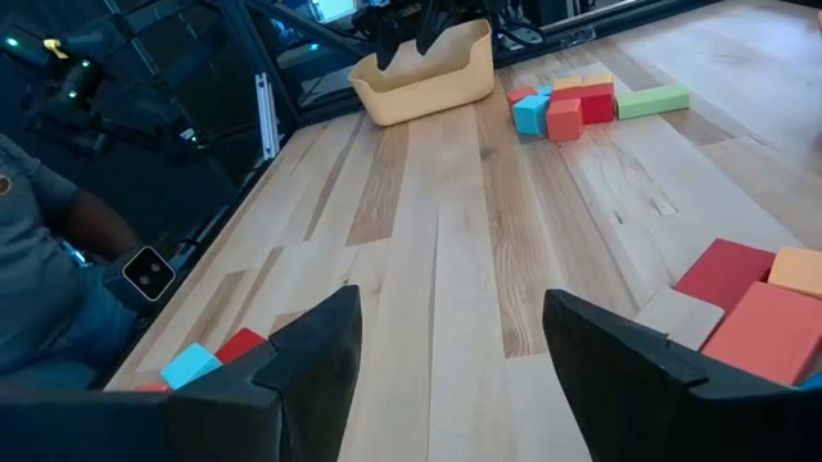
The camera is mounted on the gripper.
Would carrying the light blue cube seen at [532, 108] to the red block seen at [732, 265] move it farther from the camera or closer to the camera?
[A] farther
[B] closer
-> [B]
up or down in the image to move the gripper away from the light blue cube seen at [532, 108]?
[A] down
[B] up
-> [A]
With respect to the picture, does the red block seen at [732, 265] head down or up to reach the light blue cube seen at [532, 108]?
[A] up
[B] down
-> [A]
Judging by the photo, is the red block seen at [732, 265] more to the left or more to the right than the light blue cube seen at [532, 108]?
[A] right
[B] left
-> [A]
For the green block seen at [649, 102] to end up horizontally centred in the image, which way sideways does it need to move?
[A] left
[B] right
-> [A]
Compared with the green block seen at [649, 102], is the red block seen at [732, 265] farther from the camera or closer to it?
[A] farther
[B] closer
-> [B]
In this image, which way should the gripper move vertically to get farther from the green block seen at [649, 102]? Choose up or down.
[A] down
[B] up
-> [A]
